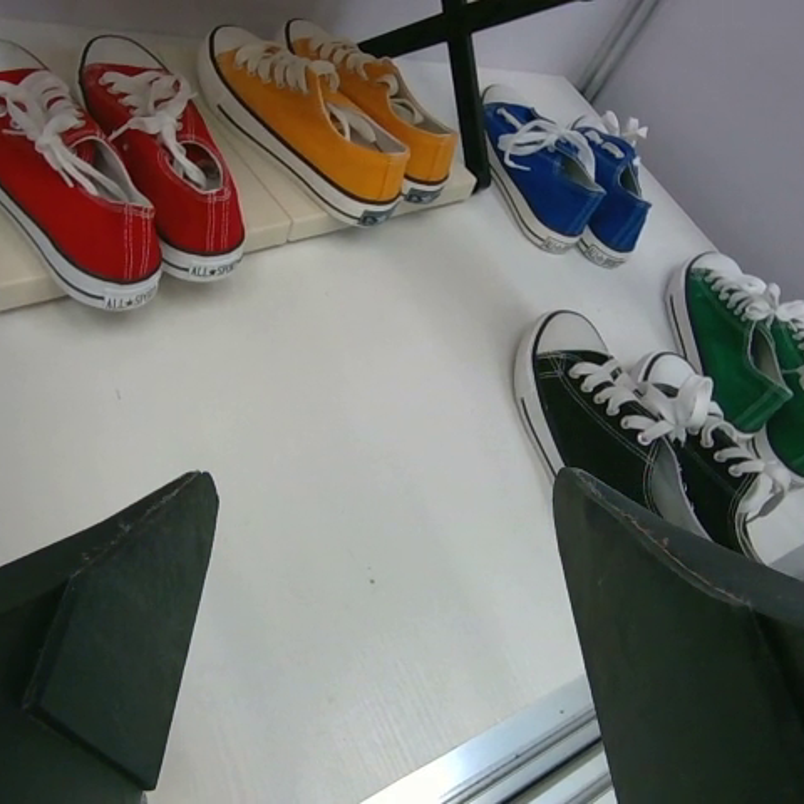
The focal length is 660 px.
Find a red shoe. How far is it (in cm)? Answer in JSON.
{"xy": [14, 126], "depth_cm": 42.1}
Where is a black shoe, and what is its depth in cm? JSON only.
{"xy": [732, 486], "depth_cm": 47.3}
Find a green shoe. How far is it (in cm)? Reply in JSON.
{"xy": [717, 314], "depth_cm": 64.3}
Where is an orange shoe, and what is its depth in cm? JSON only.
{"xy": [372, 82], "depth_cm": 57.7}
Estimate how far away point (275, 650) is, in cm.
36.3
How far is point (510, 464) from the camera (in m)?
0.499
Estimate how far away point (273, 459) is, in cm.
43.1
